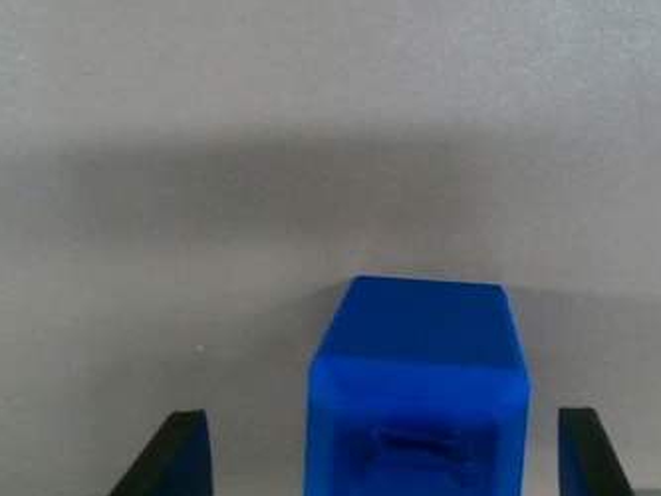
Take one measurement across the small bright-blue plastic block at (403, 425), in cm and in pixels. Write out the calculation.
Actual span ≈ 4.4 cm
Opposite edges: (309, 419), (525, 433)
Span in pixels = √((525 - 309)² + (433 - 419)²) = 216 px
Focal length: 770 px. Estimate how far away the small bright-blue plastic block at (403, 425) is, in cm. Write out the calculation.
Depth = focal length × actual span / span in pixels = 770 × 4.4 / 216 = 15.7 cm
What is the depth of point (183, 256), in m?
0.219
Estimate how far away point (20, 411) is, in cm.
22.3
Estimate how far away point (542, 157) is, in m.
0.215
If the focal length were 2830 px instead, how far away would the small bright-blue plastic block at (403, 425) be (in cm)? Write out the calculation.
Depth = focal length × actual span / span in pixels = 2830 × 4.4 / 216 = 57.6 cm
